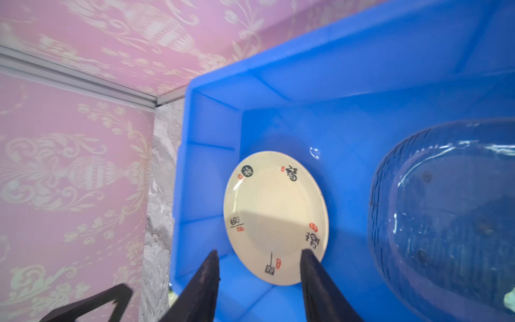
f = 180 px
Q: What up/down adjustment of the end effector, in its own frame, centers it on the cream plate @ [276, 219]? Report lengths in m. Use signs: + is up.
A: -0.085
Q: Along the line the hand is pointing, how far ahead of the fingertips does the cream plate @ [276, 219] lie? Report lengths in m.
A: 0.116
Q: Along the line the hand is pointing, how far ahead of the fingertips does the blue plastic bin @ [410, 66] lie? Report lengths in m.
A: 0.093
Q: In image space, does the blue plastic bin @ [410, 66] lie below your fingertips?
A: no
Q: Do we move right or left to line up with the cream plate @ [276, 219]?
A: right
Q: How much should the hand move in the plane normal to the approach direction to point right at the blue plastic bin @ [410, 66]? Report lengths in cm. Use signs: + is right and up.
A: [11.7, 8.5]
